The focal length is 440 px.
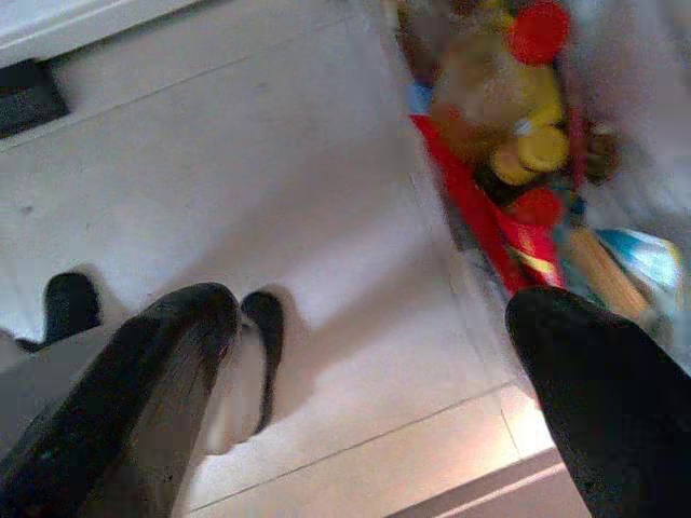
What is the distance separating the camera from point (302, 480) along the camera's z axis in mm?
659

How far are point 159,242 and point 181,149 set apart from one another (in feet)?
0.471

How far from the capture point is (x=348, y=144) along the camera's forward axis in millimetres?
659

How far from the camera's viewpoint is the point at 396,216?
0.661 metres

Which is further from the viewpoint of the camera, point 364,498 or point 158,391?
point 364,498

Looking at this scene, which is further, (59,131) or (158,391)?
(59,131)

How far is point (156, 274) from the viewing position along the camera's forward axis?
0.651m

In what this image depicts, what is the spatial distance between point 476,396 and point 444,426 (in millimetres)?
68

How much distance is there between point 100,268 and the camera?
651mm

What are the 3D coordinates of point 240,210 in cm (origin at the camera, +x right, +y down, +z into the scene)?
(-15.9, -6.5, 65.4)

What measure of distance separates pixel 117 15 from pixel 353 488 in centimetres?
76.0

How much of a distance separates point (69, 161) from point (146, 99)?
150mm

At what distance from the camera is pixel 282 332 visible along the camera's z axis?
2.122 feet

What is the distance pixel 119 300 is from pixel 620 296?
2.091ft

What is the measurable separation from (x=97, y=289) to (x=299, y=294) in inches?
11.90

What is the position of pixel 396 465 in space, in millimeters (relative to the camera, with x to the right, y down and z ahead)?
(76, 321, 663)

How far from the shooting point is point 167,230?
2.137 ft

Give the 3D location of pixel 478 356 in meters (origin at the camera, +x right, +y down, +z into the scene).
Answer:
(0.202, 0.156, 0.666)

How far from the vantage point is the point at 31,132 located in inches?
26.06

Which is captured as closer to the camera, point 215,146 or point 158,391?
point 158,391

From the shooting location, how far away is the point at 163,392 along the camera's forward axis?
0.067 m
